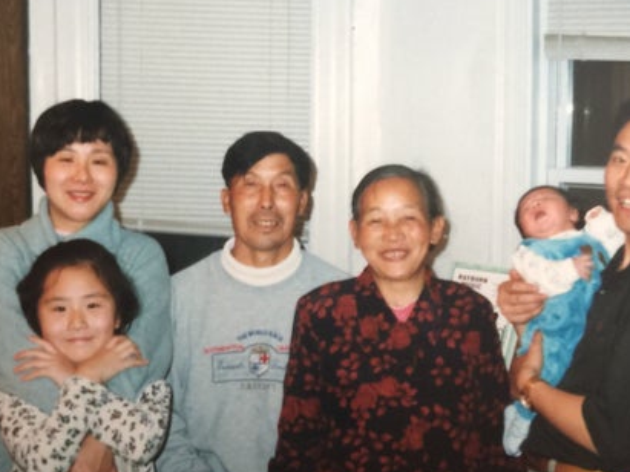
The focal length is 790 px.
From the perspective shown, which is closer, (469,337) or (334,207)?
(469,337)

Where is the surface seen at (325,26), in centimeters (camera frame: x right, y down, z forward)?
(3, -70, 267)

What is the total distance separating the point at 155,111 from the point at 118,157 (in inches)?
32.0

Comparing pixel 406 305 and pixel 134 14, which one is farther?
pixel 134 14

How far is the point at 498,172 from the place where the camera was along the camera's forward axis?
8.49 ft

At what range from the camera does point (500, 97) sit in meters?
2.58

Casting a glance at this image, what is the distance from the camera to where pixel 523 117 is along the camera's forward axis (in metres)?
2.58

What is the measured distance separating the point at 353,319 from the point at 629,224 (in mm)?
655

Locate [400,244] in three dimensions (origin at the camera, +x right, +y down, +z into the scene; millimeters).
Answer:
(184, 19, 1755)

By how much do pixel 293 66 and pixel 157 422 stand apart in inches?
55.1

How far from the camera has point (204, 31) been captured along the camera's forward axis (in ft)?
8.85

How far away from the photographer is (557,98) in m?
2.64

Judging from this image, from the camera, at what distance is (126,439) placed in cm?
172

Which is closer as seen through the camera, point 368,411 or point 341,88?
point 368,411

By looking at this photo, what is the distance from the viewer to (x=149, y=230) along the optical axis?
2786 millimetres

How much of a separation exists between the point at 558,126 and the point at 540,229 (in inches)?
26.0

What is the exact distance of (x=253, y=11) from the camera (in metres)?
2.70

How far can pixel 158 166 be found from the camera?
2741mm

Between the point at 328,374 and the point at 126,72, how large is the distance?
1446 millimetres

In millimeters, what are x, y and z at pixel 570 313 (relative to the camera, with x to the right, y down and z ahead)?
(581, 178, 1893)

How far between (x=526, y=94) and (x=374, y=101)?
0.47 m
